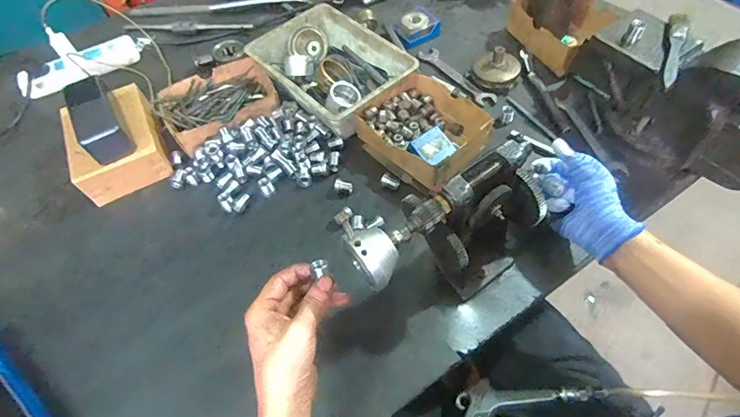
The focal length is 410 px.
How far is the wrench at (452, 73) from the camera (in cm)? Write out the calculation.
Edge pixels: (420, 50), (493, 106)
True size across the line of sight ≈ 15.7 cm
Apparent size = √((493 - 420)² + (106 - 50)²) = 92 px
Depth = focal length × true size / apparent size = 410 × 15.7 / 92 = 70.0 cm
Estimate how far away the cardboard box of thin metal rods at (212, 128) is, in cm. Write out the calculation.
Edge pixels: (167, 130), (268, 75)
True size across the line of sight ≈ 18.5 cm
Apparent size = √((268 - 167)² + (130 - 75)²) = 115 px
Depth = focal length × true size / apparent size = 410 × 18.5 / 115 = 66.0 cm
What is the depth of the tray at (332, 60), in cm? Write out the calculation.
Edge pixels: (256, 38), (353, 133)
True size across the line of sight ≈ 22.3 cm
Apparent size = √((353 - 256)² + (133 - 38)²) = 136 px
Depth = focal length × true size / apparent size = 410 × 22.3 / 136 = 67.2 cm
